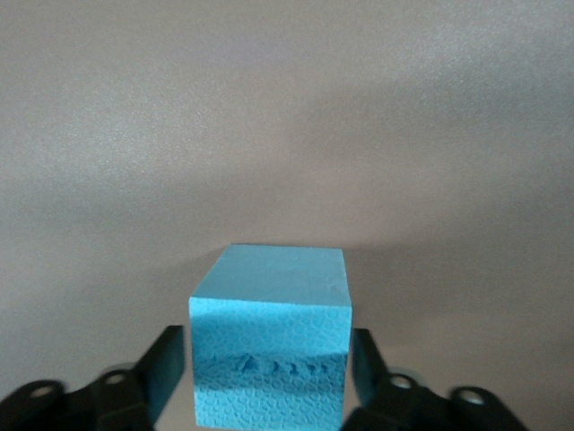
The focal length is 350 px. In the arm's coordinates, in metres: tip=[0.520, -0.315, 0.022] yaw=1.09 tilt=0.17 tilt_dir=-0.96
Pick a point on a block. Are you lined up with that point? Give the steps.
Block: at (270, 309)
Spot straight below the gripper: (268, 350)
Offset right in the picture ≈ 0.006 m
Offset up in the picture ≈ 0.038 m
Picture right, in the arm's axes = (cos(yaw), sin(yaw)) = (cos(1.09), sin(1.09)) = (0.462, 0.887)
Picture up, in the arm's axes = (-sin(yaw), cos(yaw)) = (-0.887, 0.462)
Move = offset right × picture right + offset up × picture up = 0.006 × (0.462, 0.887) + 0.038 × (-0.887, 0.462) = (-0.031, 0.023) m
Target = tip + move = (0.520, -0.315) + (-0.031, 0.023) = (0.489, -0.292) m
Length of the move = √((-0.031)² + 0.023²) = 0.039 m
Lined up (within 0.02 m)? 0.039 ≥ 0.02, so no
